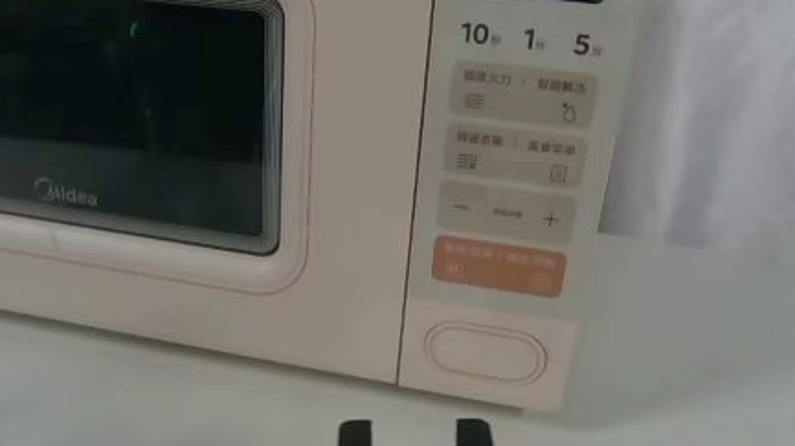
Need to know how long the button at (496, 353) is before moving on.
[A] 2.7 centimeters
[B] 5.8 centimeters
Answer: B
What distance is the button at (496, 353) from the camera at?
[A] 48.9 centimeters
[B] 69.8 centimeters
[C] 24.0 centimeters
[D] 34.2 centimeters
Answer: D
